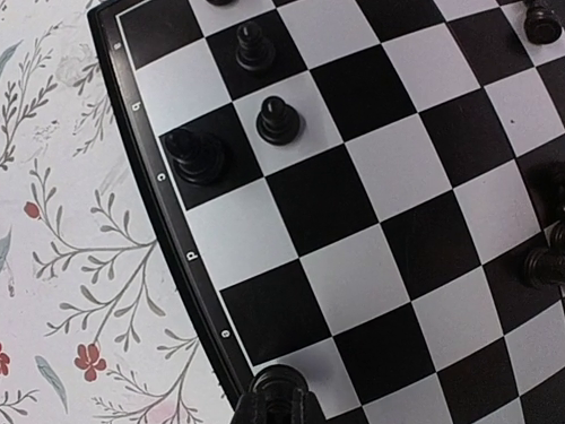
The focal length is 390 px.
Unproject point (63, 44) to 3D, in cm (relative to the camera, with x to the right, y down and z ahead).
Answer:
(-11.3, -8.6, 16.4)

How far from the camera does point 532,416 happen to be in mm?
129

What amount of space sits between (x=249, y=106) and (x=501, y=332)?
0.436 feet

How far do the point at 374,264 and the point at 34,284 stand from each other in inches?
6.16

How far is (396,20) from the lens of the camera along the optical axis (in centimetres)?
14.0

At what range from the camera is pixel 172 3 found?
14.5 cm

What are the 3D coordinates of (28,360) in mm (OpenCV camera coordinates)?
(-129, 76, 157)

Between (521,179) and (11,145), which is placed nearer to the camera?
(521,179)

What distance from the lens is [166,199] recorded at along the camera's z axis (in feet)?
0.460

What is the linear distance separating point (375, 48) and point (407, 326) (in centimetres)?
10.7

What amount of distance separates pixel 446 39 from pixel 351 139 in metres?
0.062

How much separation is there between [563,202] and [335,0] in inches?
4.92

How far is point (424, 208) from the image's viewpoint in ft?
0.445

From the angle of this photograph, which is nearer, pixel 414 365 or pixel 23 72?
pixel 414 365

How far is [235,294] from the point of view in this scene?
0.450 feet

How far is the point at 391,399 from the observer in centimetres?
13.3

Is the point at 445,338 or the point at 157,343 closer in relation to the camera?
the point at 445,338

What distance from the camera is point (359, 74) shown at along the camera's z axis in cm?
13.9

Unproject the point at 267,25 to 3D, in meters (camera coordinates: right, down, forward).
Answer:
(-0.006, -0.075, 0.142)

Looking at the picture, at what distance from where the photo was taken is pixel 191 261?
0.455ft

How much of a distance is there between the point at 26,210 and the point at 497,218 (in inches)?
8.30
